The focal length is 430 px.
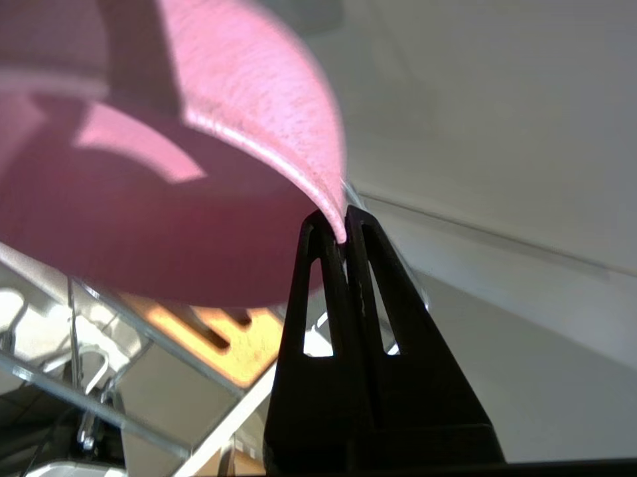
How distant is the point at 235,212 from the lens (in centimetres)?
17.9

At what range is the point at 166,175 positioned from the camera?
6.91 inches

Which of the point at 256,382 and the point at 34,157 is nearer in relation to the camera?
the point at 34,157

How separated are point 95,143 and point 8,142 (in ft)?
0.097

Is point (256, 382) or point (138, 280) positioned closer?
point (138, 280)

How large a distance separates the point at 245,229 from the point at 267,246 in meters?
0.013

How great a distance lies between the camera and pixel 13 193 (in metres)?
0.139

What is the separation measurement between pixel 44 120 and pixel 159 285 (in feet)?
0.233

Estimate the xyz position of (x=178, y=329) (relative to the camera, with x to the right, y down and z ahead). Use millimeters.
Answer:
(-70, 45, 211)

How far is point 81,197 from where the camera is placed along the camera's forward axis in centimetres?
16.0

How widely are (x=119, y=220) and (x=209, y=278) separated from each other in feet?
0.138

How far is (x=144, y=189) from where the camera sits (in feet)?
0.569

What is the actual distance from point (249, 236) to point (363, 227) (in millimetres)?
72

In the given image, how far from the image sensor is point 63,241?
0.507 feet

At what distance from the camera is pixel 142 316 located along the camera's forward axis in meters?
0.201

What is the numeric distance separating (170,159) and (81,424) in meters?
0.574

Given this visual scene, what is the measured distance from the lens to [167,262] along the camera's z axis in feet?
0.572

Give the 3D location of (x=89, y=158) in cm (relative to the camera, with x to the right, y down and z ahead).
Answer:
(-8.6, -3.0, 15.9)

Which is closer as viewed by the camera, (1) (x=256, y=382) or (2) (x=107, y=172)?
(2) (x=107, y=172)

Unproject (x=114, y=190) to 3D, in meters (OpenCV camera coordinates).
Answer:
(-0.081, -0.019, 0.167)

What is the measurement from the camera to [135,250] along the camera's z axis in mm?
171
